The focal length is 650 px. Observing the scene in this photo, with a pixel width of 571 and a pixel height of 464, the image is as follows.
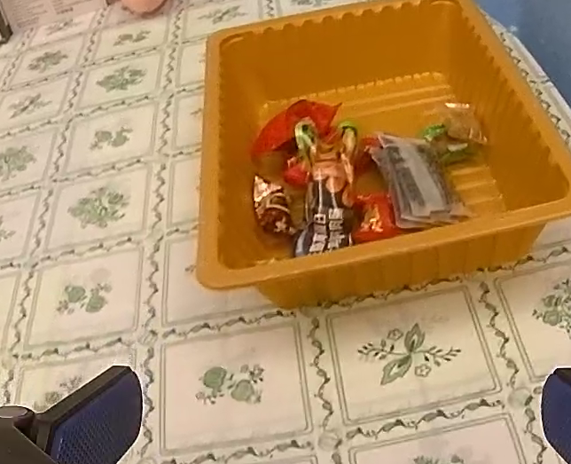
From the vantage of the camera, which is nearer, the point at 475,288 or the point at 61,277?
the point at 475,288

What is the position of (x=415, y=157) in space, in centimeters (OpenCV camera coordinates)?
(8.4, -4.8, 42.5)

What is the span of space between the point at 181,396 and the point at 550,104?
1.135 ft

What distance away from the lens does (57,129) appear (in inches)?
23.08

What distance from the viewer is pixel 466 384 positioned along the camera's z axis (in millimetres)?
338

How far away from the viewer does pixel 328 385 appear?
0.356 metres

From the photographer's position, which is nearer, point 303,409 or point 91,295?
point 303,409

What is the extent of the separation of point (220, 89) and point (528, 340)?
0.271 m

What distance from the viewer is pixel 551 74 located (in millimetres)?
1046

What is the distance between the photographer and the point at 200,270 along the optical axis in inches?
13.71

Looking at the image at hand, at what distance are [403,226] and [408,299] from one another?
0.045 meters

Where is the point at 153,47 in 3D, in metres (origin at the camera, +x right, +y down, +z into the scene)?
(-0.137, -0.187, 0.654)

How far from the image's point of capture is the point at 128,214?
487 mm

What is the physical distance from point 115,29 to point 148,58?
100 mm

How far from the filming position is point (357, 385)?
0.352 meters

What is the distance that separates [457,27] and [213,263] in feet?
0.944

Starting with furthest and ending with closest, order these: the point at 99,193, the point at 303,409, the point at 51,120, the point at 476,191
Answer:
the point at 51,120 > the point at 99,193 > the point at 476,191 > the point at 303,409

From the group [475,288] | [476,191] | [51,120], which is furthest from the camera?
[51,120]

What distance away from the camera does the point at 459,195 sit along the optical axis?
432 mm

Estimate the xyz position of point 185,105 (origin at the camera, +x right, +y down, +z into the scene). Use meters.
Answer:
(-0.088, -0.110, 0.568)

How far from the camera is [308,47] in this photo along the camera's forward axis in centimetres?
52.3

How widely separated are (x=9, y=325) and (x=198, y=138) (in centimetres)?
21.2
